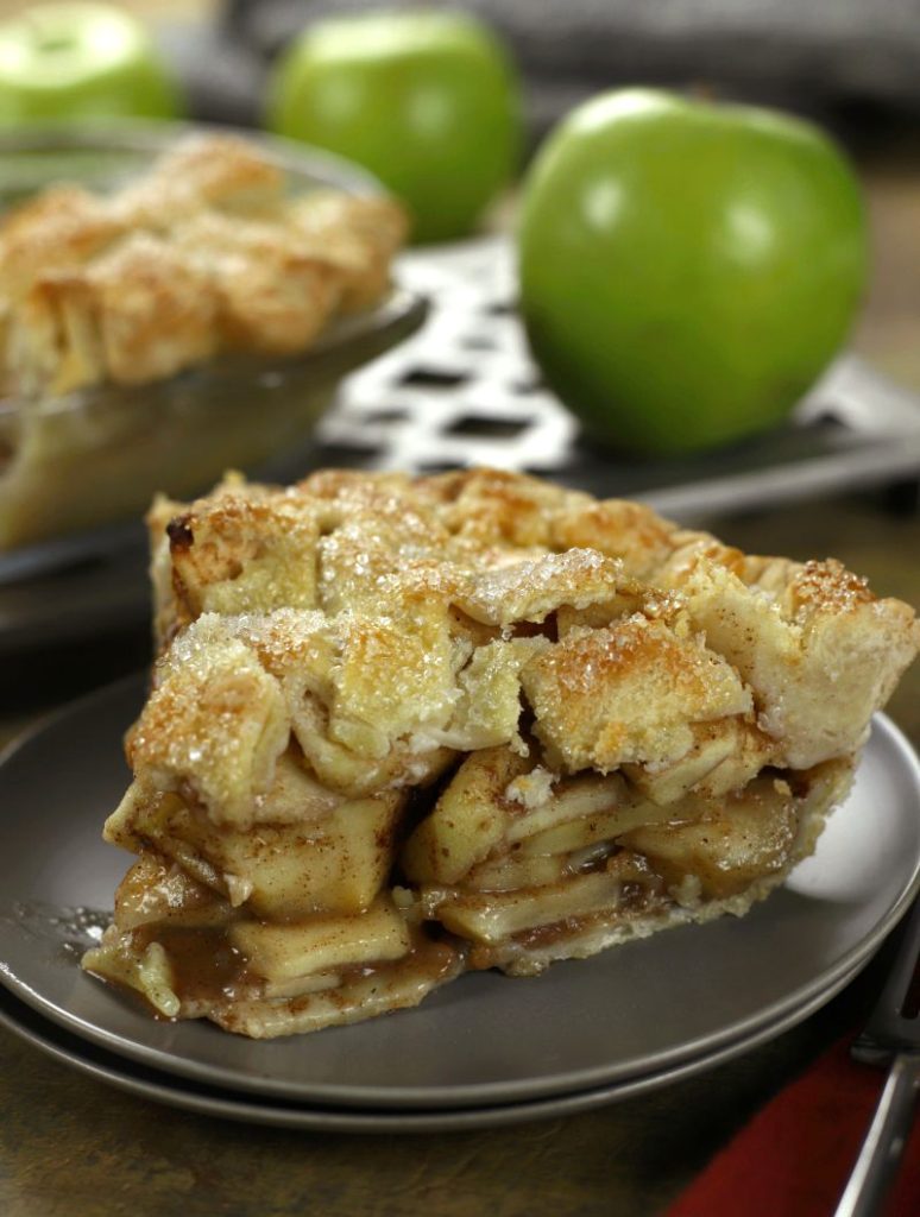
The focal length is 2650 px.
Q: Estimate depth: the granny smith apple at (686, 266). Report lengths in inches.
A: 22.4 in
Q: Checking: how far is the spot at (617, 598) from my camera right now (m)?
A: 0.429 m
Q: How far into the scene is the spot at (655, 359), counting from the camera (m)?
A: 0.578 m
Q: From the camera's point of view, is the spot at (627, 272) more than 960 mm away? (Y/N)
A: N
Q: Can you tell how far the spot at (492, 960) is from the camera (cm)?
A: 42.1 cm
